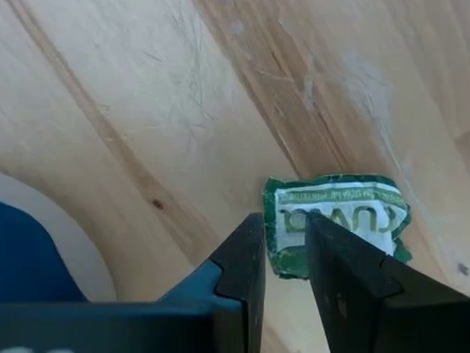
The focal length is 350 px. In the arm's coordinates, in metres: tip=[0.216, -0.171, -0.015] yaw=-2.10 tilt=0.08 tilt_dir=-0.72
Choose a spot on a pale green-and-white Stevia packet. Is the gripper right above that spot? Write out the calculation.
Pale green-and-white Stevia packet: at (358, 200)
Spot straight below the gripper: (282, 224)
Gap right in the image ≈ 0.022 m
Gap up in the image ≈ 0.010 m
Image right, in the arm's axes = (cos(yaw), sin(yaw)) = (cos(-2.10), sin(-2.10)) = (-0.505, -0.863)
Image up, in the arm's axes = (-sin(yaw), cos(yaw)) = (0.863, -0.505)
Move = gap right · image right + gap up · image up = 0.022 · (-0.505, -0.863) + 0.010 · (0.863, -0.505) = (-0.002, -0.024) m
Goal = tip + move = (0.216, -0.171) + (-0.002, -0.024) = (0.214, -0.195) m
Length of the move = √((-0.002)² + (-0.024)²) = 0.024 m
Lined up (within 0.02 m)? 0.024 ≥ 0.02, so no
